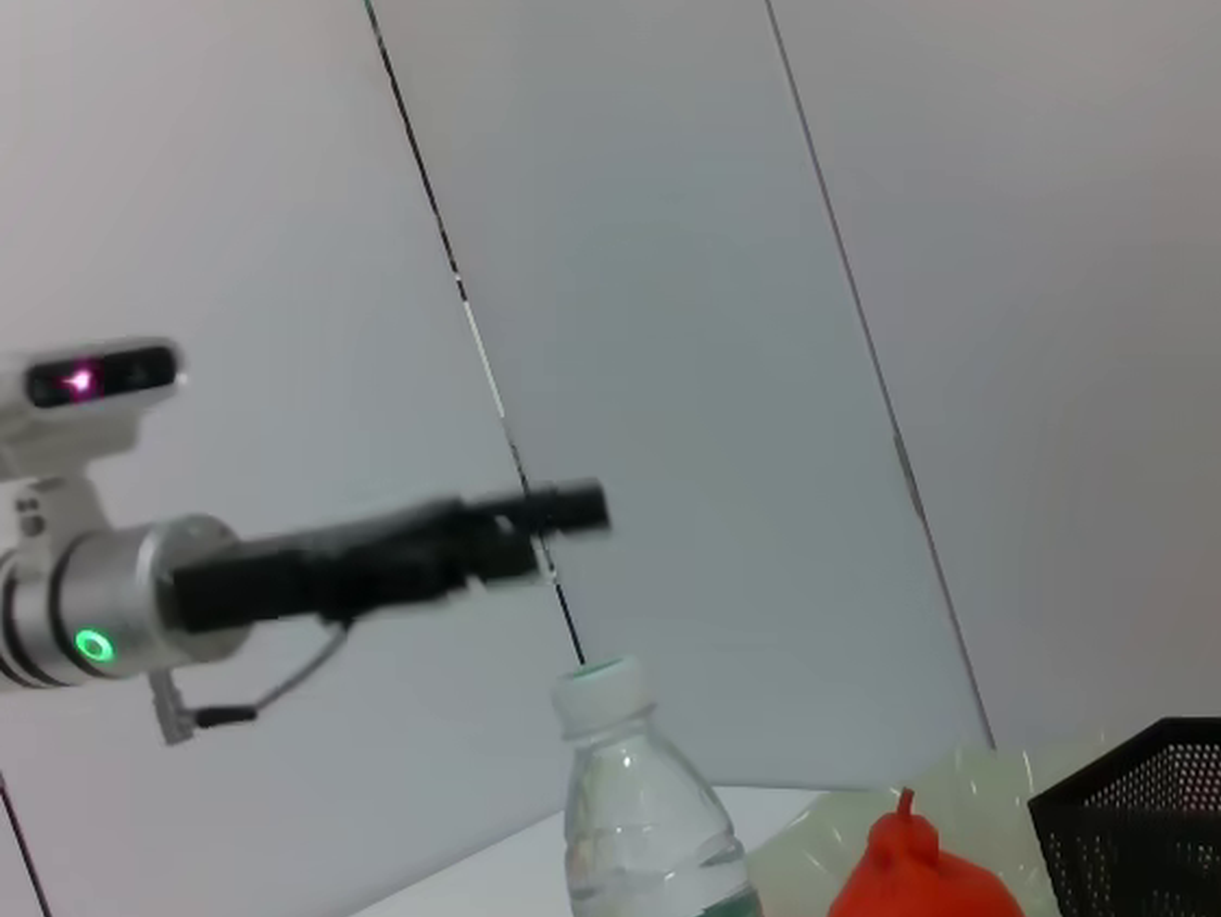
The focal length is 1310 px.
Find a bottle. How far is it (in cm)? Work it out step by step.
Position in the image: (663, 900)
Endpoints: (569, 888), (736, 837)
Size in the image = sqrt((736 - 569)**2 + (888 - 837)**2) = 175 px
Actual size ~ 5.7 cm
Depth = focal length * actual size / size in the image = 1310 * 5.7 / 175 = 42.7 cm
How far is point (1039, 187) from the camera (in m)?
0.609
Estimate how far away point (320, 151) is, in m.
0.972
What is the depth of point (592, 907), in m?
0.426
